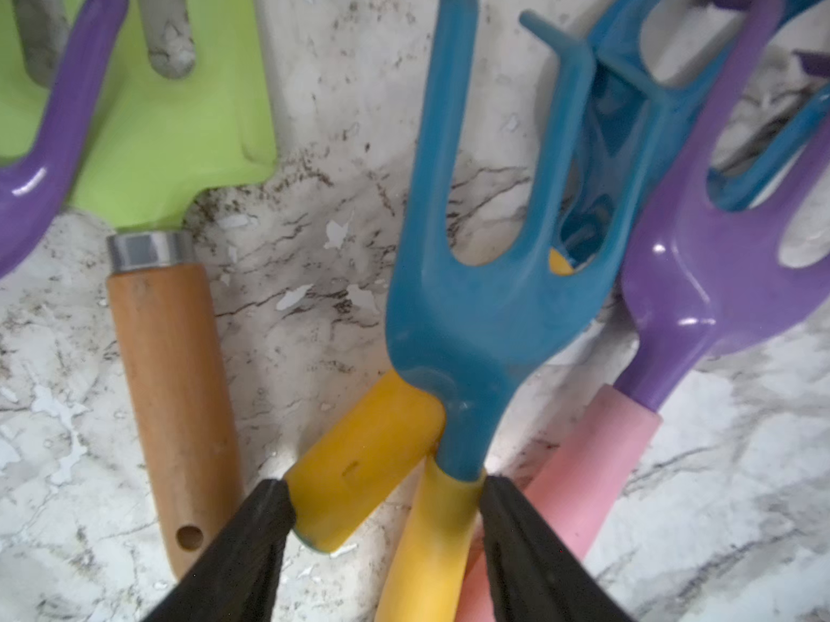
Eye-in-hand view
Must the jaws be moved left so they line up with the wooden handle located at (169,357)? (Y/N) Y.
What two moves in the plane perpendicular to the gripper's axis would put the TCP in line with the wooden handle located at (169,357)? 5.5cm left, then 3.6cm up.
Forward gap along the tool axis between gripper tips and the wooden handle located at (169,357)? 1.1cm.
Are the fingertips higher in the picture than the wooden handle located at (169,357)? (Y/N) N.
